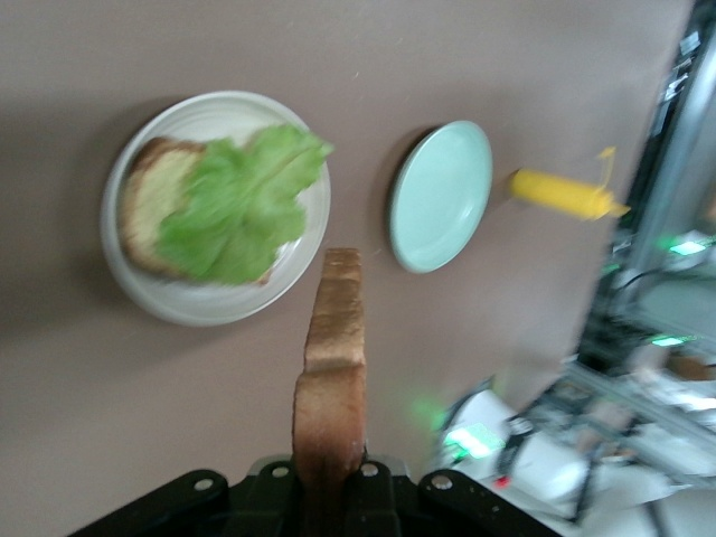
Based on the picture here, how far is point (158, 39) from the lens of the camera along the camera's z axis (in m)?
0.306

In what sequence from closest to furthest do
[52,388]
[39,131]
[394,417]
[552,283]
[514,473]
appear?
[39,131], [52,388], [394,417], [514,473], [552,283]

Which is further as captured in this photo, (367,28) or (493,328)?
(493,328)

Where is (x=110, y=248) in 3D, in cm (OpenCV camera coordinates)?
(-19.2, -1.9, 32.9)

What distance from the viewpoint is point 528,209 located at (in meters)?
0.836

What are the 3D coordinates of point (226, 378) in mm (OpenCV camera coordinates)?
(-143, 112, 459)

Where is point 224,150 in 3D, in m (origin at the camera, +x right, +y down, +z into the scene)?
(-0.107, -0.096, 0.338)

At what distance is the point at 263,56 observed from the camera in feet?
1.192

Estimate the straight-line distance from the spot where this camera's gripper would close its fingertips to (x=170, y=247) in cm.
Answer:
23.6

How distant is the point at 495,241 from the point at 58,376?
2.201 feet

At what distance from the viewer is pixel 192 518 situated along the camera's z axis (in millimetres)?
101

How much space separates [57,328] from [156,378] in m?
0.101

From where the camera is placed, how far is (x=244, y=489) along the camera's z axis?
11.5 centimetres

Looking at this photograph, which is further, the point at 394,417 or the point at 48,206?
the point at 394,417

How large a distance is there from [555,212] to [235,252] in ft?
2.578

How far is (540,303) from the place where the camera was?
1.097 meters

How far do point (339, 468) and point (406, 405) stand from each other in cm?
69.5

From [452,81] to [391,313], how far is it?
1.059 ft

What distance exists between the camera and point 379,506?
96mm

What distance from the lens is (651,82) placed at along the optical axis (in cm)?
108.6

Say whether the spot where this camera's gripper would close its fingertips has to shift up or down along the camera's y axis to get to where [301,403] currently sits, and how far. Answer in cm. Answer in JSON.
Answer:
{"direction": "up", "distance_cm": 2.9}

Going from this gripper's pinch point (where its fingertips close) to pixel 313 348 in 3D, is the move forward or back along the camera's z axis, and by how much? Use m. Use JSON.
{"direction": "back", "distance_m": 0.040}

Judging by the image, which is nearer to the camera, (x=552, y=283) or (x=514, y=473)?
(x=514, y=473)

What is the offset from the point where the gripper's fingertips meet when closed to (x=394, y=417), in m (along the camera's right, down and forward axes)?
(0.068, 0.192, 0.596)

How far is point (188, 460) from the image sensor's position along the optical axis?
461mm

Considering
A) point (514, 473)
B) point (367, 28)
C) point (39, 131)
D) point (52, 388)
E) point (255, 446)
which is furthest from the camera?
point (514, 473)

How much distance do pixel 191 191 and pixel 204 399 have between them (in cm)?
22.9
